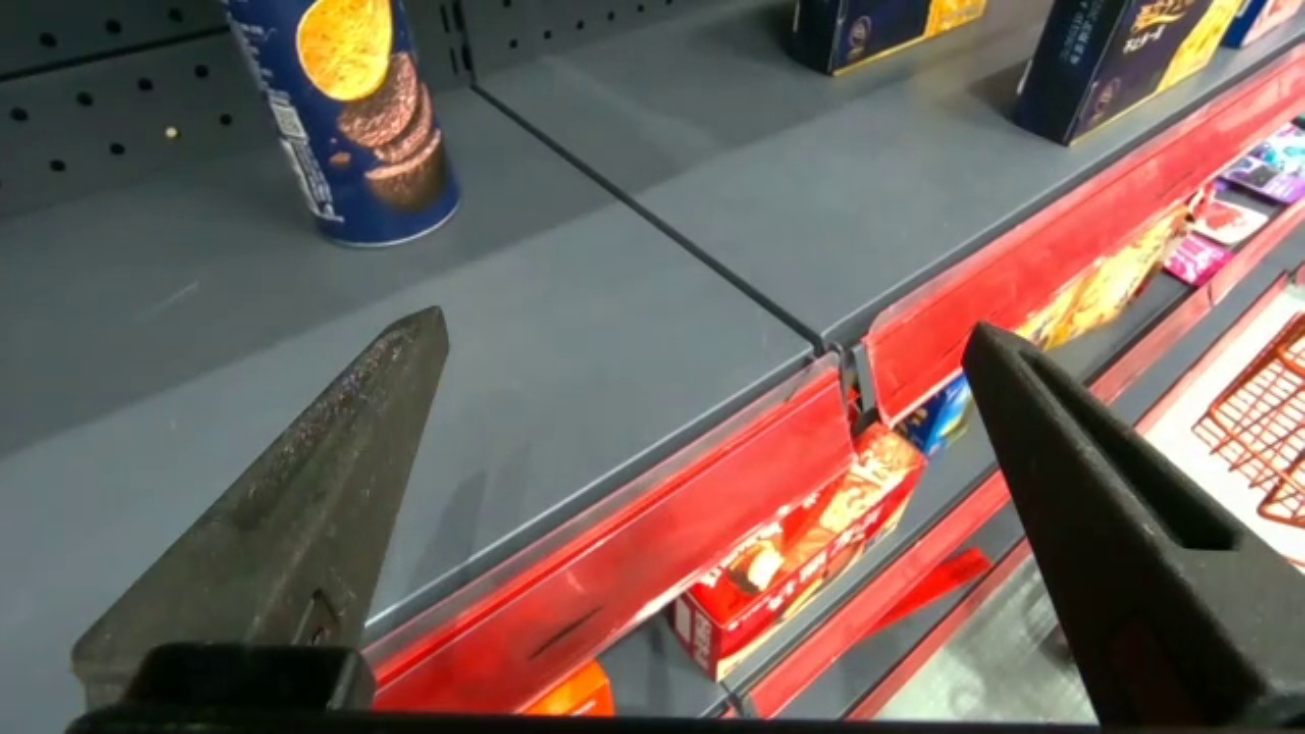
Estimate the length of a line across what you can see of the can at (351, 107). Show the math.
Real size ≈ 5.8 cm
Opposite edges: (279, 132), (424, 84)
Size in the image = √((424 − 279)² + (132 − 84)²) = 153 px
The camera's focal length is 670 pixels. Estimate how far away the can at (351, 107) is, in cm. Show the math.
Distance = focal length × real size / size in the image = 670 × 5.8 / 153 = 25.4 cm
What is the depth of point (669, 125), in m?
0.36
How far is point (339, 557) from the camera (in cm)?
8.6
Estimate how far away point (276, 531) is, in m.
0.08
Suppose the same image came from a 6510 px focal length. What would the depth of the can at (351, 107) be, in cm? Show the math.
Distance = focal length × real size / size in the image = 6510 × 5.8 / 153 = 246.8 cm
